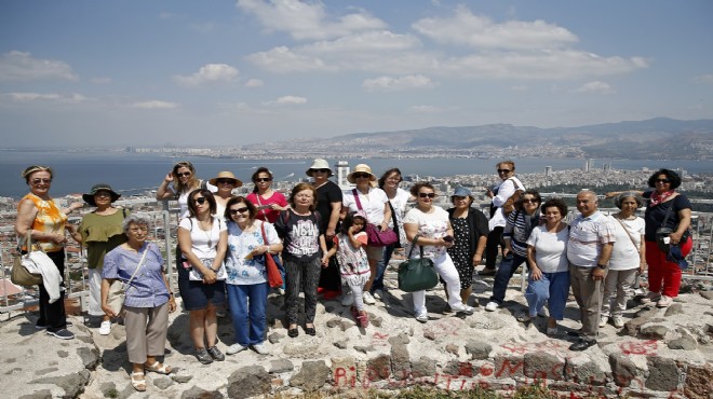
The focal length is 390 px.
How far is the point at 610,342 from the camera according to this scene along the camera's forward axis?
4.75m

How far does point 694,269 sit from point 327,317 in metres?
6.11

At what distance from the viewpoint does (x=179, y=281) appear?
4039 mm

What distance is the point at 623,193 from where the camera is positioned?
4816 mm

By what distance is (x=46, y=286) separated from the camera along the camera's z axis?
3.82 metres

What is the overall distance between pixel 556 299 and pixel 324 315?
295 centimetres

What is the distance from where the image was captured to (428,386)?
4.64m

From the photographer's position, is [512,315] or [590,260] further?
[512,315]

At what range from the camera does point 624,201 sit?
4770 millimetres

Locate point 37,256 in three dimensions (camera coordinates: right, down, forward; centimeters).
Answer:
(-314, 56, 379)

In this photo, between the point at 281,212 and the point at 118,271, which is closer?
the point at 118,271

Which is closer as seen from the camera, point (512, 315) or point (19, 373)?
point (19, 373)

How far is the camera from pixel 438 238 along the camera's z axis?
184 inches

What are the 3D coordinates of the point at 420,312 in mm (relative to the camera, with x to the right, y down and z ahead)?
(852, 1496, 5109)

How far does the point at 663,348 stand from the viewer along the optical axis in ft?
14.9

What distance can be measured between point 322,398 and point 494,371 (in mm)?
2082

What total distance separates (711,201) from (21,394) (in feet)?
30.9

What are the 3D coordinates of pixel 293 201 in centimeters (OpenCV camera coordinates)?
(-72, 2, 441)

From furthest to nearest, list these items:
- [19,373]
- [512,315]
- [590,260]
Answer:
1. [512,315]
2. [590,260]
3. [19,373]

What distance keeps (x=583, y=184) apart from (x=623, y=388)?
22.2 m

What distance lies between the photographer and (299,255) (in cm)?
438

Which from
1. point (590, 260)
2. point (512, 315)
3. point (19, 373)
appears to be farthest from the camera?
point (512, 315)

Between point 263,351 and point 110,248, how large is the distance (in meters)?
2.06
